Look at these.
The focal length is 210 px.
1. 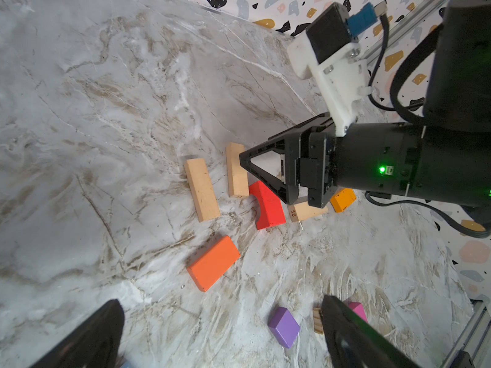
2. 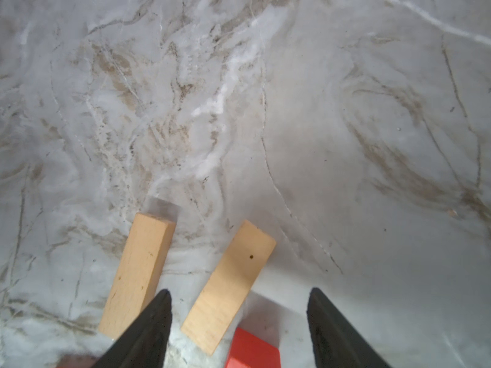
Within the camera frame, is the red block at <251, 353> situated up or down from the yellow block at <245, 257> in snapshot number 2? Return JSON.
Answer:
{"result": "down"}
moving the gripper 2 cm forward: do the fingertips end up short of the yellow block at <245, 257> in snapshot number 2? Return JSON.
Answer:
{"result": true}
